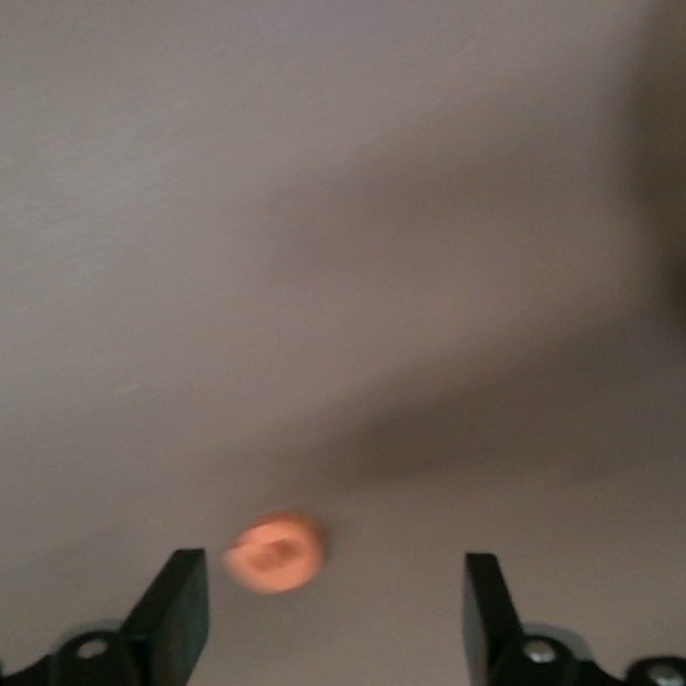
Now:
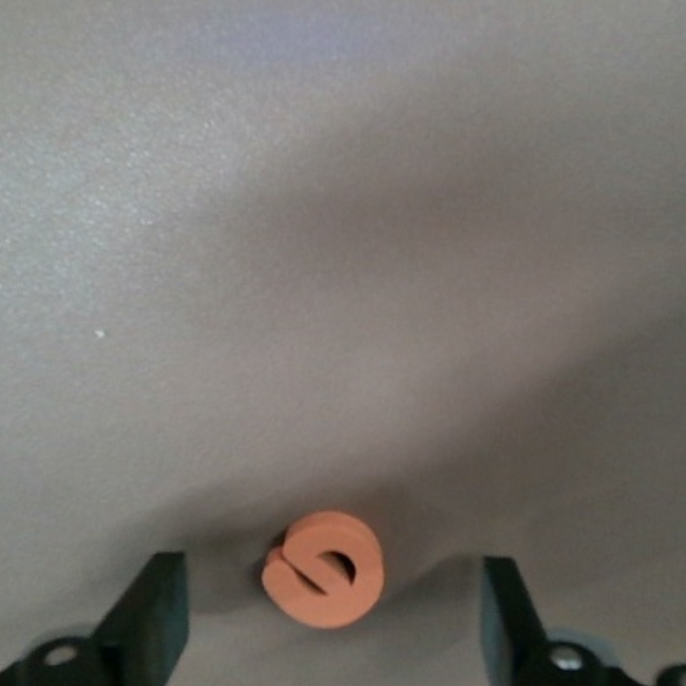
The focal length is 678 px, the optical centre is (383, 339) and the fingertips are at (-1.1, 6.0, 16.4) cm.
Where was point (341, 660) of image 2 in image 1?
[275, 626]
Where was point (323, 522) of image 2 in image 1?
[278, 520]
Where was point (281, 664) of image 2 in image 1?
[234, 627]
